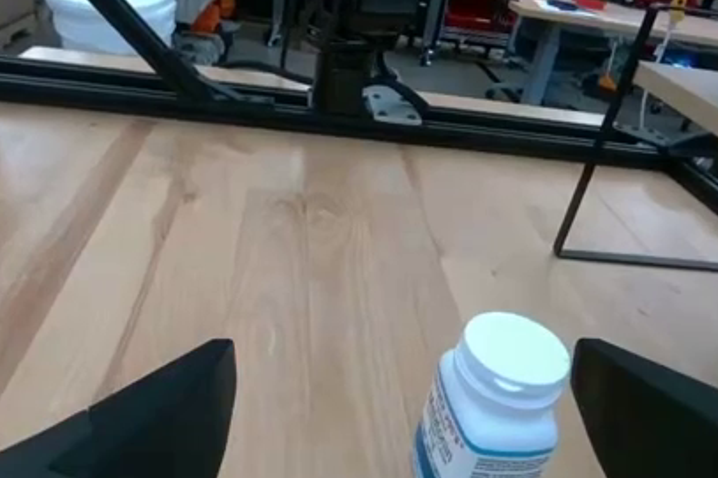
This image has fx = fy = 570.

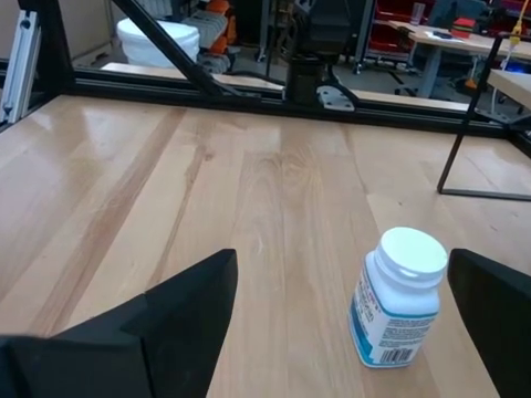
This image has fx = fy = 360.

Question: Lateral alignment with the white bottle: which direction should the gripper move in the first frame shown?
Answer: right

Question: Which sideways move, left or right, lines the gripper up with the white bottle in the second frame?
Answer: right

